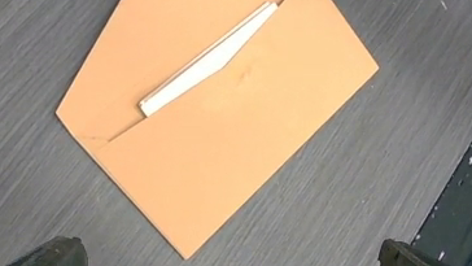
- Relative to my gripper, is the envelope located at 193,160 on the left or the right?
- Looks like left.
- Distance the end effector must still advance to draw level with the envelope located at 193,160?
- Something like 15.6 cm.
